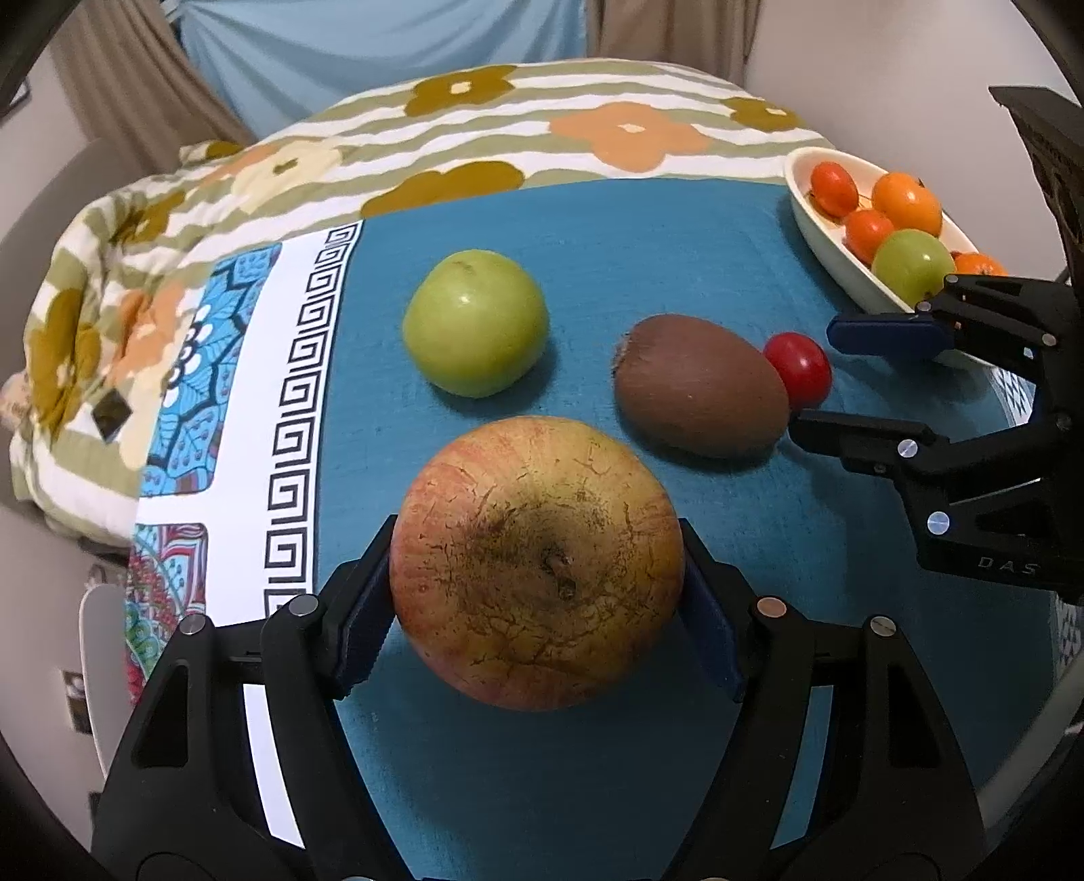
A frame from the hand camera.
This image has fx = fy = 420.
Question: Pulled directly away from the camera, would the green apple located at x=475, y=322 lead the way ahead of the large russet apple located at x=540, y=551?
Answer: yes

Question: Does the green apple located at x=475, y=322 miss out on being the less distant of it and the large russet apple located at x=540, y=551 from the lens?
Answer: yes

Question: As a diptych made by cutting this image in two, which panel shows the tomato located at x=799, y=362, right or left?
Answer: right

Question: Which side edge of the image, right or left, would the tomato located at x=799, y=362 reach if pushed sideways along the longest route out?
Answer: left

